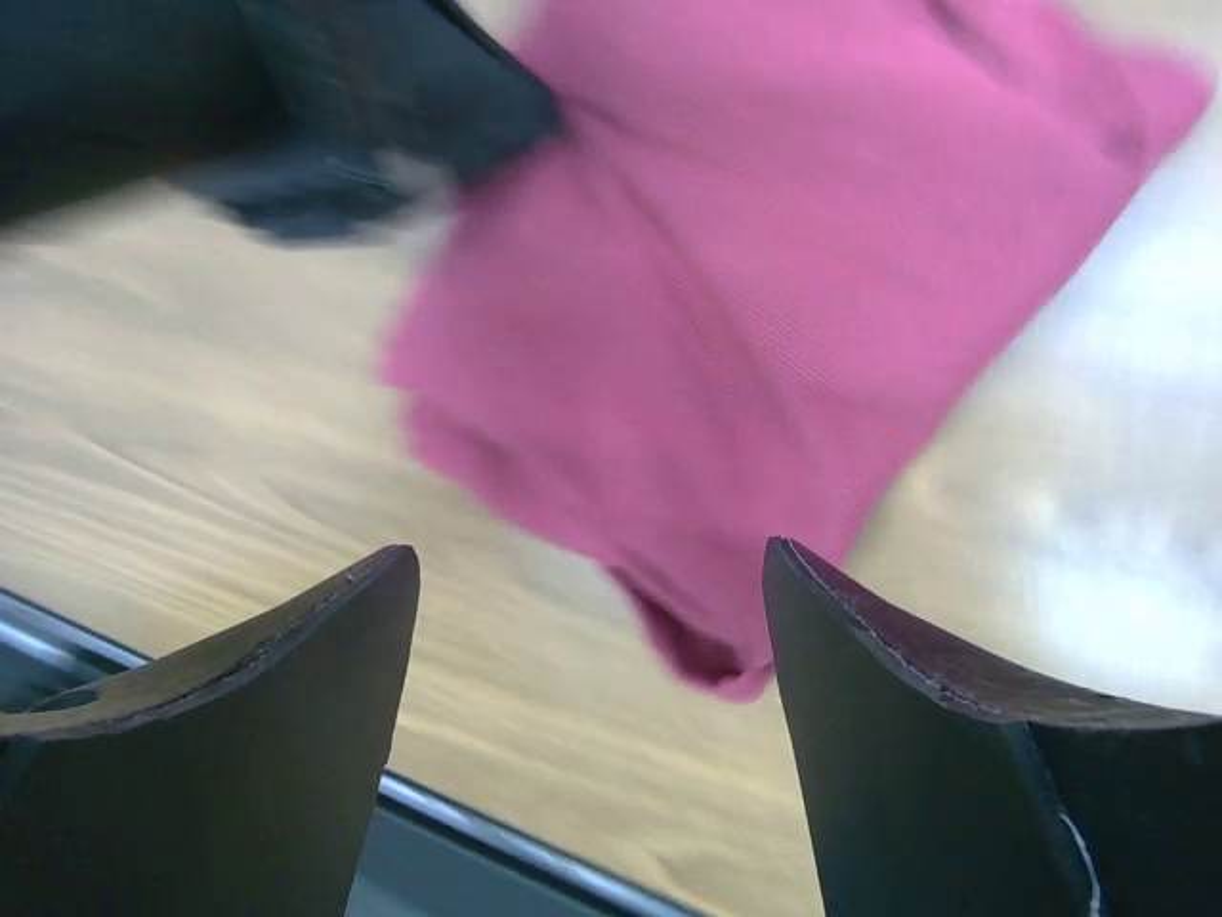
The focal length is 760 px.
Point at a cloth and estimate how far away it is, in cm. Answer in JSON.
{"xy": [680, 342], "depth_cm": 25.3}
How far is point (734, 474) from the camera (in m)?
0.254
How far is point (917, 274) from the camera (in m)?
0.225
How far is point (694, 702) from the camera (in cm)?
27.3
